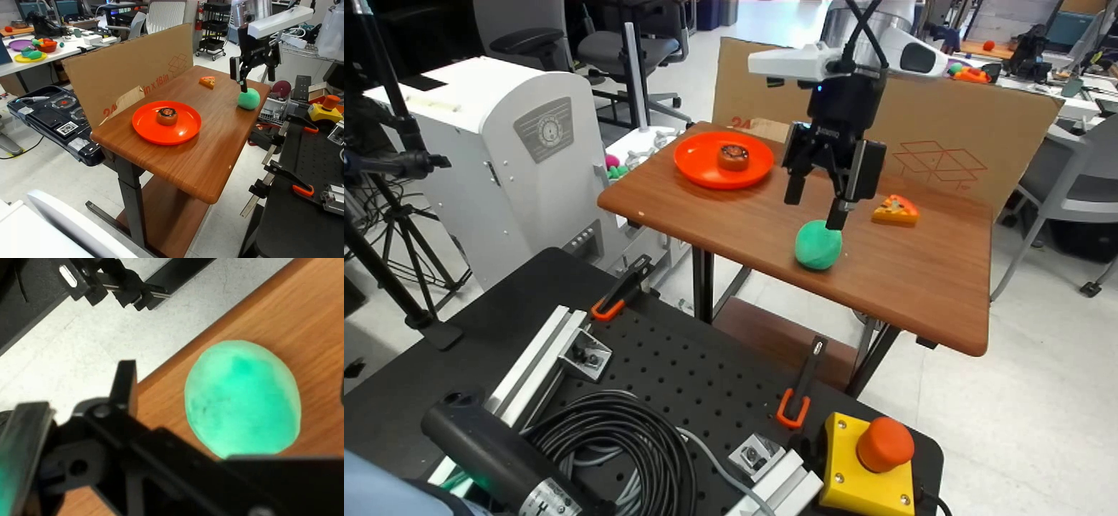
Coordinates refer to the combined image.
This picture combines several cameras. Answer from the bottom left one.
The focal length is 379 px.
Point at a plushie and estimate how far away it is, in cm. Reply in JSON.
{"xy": [242, 398], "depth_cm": 21.0}
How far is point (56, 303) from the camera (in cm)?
35.0
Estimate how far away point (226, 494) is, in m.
0.07
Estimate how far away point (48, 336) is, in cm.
118.9
